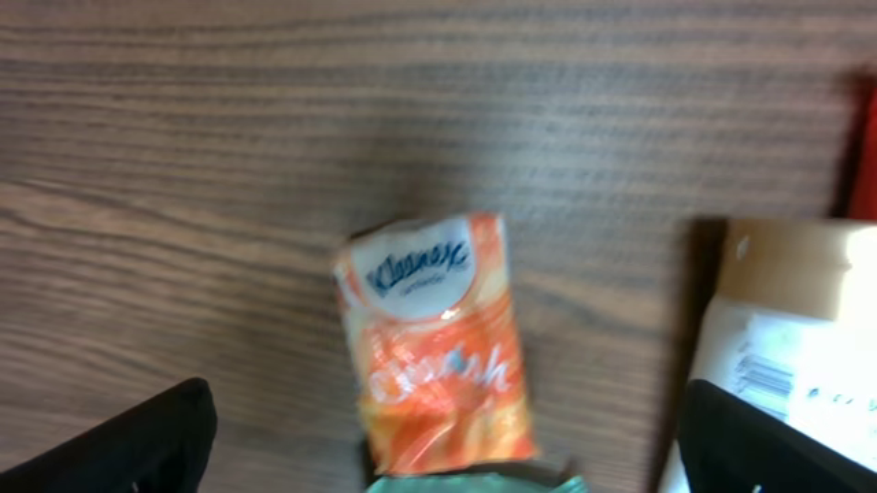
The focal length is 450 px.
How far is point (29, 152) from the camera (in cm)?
15.3
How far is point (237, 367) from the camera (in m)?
0.158
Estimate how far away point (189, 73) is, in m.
0.149
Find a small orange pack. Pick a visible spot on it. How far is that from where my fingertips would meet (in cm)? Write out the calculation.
Where the fingertips would meet: at (436, 406), depth ≈ 9.5 cm
Small orange pack: at (421, 273), depth ≈ 12.4 cm
Ahead = object depth - fingertip depth = 12.4 - 9.5 = 2.9 cm
Right of the fingertips ≈ -0.4 cm
Down from the fingertips ≈ -2.7 cm
Total distance = √(ahead² + right² + down²) = √(2.9² + (-0.4)² + (-2.7)²) = 4.0 cm
